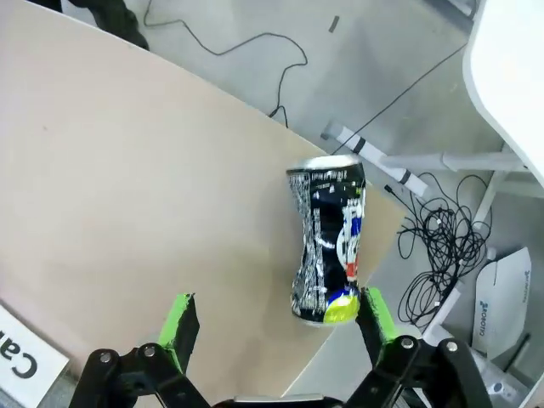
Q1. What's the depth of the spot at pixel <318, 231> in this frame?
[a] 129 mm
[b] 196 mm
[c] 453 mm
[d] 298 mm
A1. b

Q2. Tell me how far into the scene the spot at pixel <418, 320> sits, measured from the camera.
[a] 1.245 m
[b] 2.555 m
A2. a

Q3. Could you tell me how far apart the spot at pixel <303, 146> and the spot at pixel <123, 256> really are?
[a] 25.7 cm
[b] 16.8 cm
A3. b

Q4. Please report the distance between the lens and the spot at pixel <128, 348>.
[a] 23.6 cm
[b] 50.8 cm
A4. a

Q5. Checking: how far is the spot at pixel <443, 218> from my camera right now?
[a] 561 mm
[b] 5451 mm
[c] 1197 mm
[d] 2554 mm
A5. c

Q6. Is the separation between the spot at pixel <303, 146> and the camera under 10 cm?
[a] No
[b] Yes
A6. a

